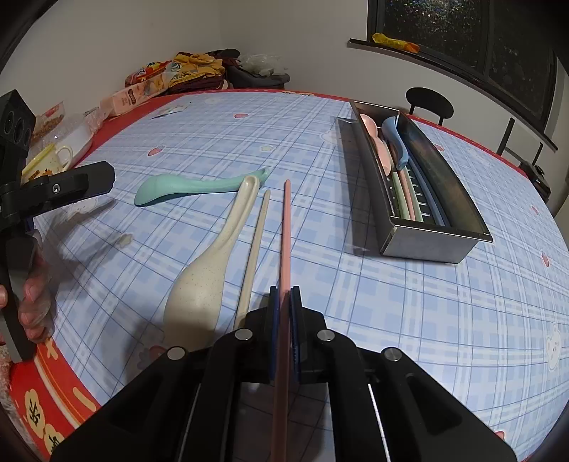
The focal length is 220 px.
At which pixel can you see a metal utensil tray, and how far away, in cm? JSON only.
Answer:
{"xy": [423, 245], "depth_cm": 13.3}

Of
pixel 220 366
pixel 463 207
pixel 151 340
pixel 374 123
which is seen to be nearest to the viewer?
pixel 220 366

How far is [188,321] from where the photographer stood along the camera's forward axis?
111 millimetres

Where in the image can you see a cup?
(58,158)

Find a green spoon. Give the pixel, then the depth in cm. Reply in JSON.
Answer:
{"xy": [192, 186], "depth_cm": 19.4}

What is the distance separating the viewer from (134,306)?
0.124 m

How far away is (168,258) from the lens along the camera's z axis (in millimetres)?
151

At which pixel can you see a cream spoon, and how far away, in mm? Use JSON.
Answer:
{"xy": [209, 270], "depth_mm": 129}

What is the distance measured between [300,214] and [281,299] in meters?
0.077

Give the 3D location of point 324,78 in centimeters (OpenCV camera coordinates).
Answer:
(22.6, -86.7, 96.0)

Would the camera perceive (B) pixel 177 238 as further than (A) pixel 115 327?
Yes

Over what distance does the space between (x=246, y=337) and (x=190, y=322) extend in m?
0.053

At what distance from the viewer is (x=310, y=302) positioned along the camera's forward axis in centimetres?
13.1

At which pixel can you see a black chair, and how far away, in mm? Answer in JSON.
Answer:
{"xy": [428, 103], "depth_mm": 709}

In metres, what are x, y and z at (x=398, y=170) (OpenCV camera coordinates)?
(0.133, -0.076, 0.220)

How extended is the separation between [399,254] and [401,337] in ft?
0.203

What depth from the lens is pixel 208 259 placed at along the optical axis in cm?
13.6

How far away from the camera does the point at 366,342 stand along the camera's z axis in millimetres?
112

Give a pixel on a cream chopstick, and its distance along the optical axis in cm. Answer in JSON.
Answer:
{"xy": [254, 245], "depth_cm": 15.7}

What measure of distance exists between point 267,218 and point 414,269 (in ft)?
0.407

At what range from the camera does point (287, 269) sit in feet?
0.470

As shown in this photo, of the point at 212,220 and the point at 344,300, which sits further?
the point at 212,220

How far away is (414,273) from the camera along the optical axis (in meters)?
0.141
